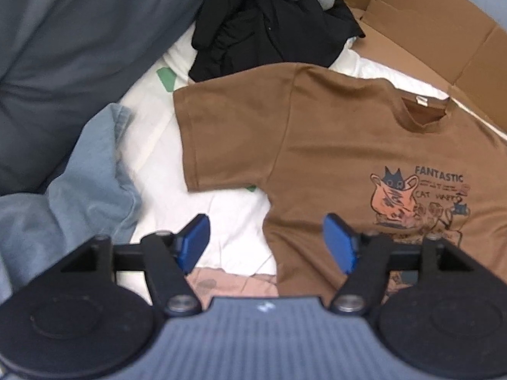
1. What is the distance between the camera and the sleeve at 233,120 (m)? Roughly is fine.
Roughly 0.42 m.
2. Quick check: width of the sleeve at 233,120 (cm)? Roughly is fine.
About 16 cm across.
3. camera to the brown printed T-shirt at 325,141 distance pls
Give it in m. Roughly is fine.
Looks like 0.43 m.
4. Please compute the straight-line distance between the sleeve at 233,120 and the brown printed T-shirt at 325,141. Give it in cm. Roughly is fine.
The distance is about 14 cm.
